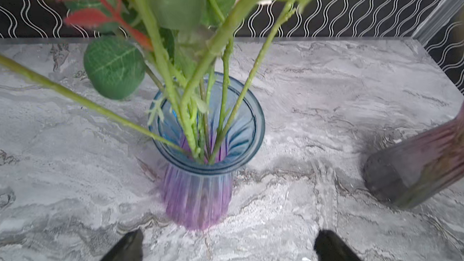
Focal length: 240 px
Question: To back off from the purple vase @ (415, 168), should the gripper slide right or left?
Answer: left

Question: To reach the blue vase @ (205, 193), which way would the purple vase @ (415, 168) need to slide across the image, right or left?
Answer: left

